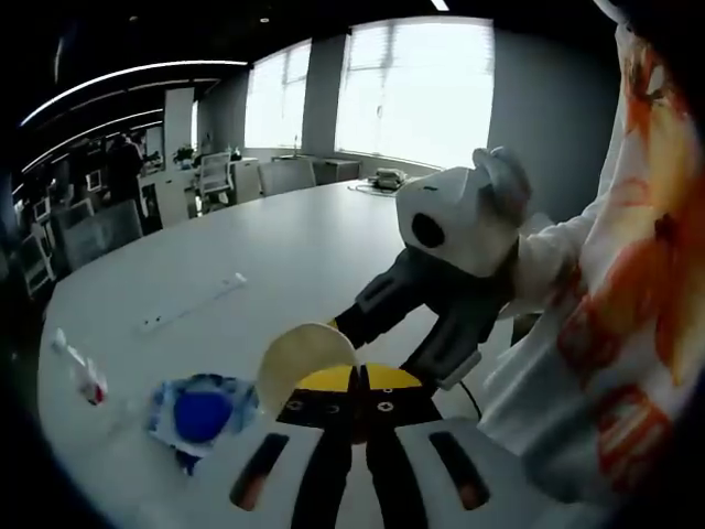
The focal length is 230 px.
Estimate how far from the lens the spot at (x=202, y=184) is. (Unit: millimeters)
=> 2432 mm
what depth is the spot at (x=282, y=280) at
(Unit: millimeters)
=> 524 mm
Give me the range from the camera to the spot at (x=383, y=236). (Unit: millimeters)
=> 805 mm
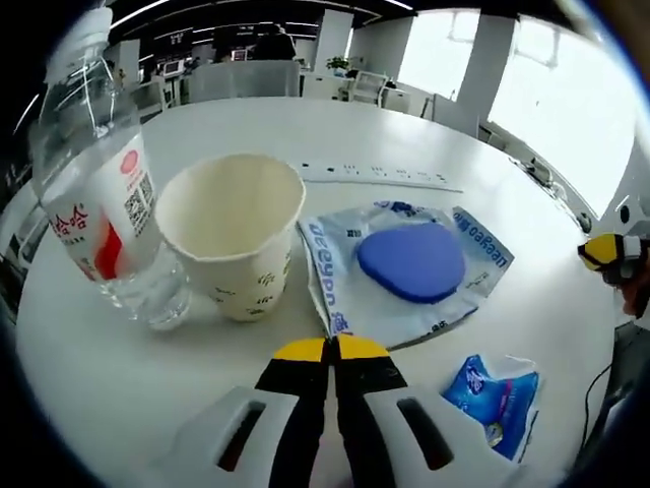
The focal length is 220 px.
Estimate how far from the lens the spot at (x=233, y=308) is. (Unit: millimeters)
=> 98 mm
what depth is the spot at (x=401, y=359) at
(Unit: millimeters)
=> 121 mm
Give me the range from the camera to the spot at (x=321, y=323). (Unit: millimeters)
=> 132 mm
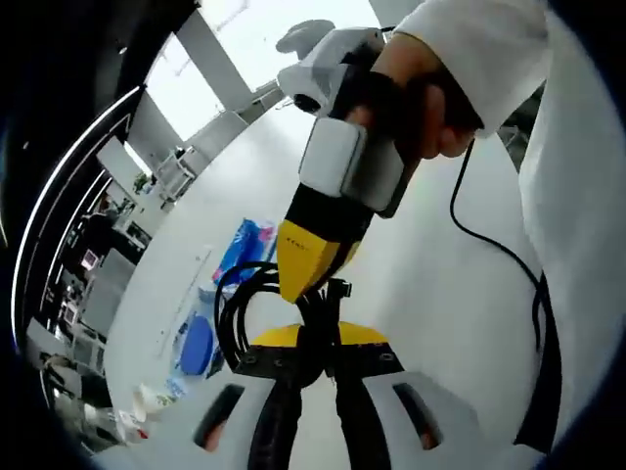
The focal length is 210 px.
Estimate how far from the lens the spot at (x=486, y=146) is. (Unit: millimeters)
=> 259 mm
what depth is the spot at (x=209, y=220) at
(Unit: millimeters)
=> 501 mm
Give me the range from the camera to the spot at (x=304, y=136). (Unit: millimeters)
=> 577 mm
